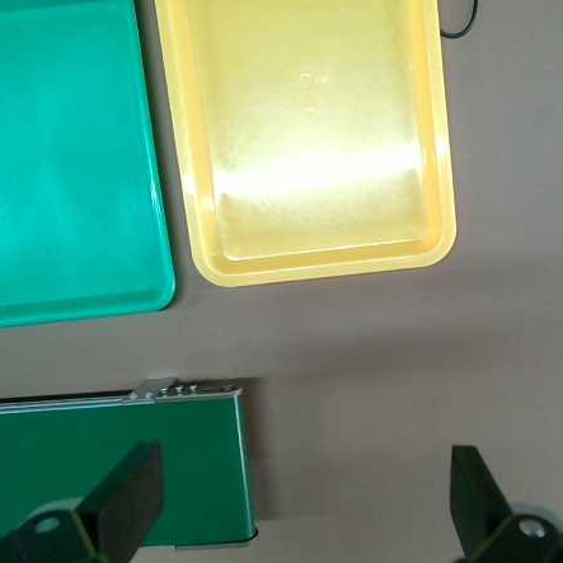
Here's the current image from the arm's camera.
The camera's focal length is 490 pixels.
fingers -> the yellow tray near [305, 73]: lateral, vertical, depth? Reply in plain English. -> Roughly 2.4 cm to the left, 22.7 cm up and 36.0 cm forward.
